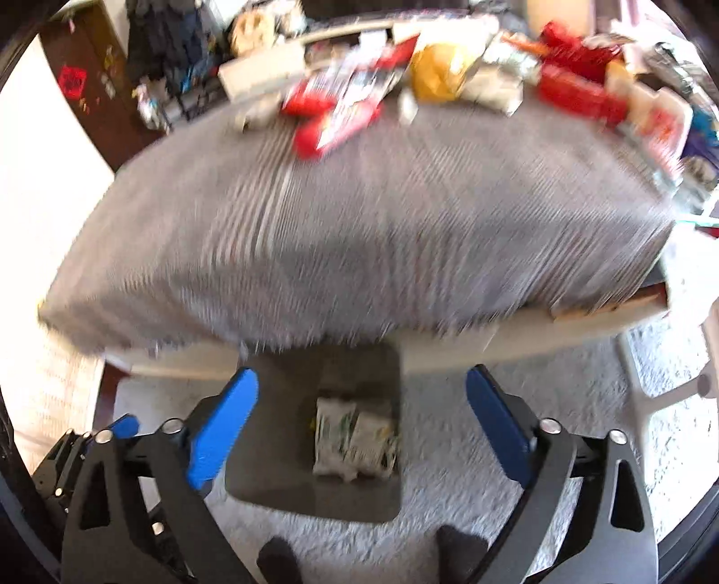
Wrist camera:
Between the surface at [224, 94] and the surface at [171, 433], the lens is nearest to the surface at [171, 433].
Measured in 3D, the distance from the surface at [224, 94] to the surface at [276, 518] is 225 cm.
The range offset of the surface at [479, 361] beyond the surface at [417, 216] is 29 cm.
